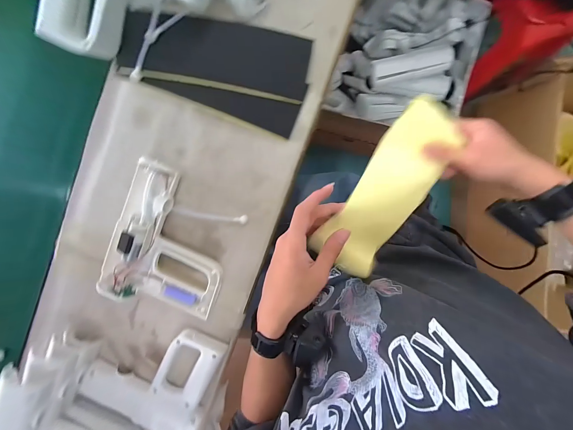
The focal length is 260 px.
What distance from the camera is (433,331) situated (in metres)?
0.215

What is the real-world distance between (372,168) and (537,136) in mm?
686

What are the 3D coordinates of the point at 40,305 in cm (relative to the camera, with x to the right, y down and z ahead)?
(-44.2, 16.3, 46.0)

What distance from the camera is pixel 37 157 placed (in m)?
0.659

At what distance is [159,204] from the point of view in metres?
0.386

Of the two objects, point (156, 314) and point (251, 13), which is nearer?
point (251, 13)

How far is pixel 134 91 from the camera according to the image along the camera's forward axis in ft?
1.318

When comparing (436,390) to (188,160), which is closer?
(436,390)

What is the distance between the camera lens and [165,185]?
40.2 cm

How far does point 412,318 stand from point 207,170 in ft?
1.139

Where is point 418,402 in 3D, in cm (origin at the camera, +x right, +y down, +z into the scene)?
(9.3, 13.2, 18.1)

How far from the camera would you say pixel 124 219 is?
1.305ft

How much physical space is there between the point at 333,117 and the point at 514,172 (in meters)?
0.609

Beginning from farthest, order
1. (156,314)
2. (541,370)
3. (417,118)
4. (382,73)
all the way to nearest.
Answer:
(382,73) → (156,314) → (417,118) → (541,370)

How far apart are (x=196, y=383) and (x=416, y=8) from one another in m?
1.093

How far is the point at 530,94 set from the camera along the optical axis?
0.693 metres

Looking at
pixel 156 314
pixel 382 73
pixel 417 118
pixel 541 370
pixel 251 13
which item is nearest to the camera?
pixel 541 370

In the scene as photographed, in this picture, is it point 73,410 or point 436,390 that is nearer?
point 436,390

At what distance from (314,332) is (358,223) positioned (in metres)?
0.150

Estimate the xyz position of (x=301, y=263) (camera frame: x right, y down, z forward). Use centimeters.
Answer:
(1.7, 5.2, 27.8)

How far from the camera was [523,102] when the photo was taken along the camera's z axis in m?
0.711

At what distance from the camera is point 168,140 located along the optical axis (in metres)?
0.418

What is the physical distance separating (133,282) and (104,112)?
0.279 metres
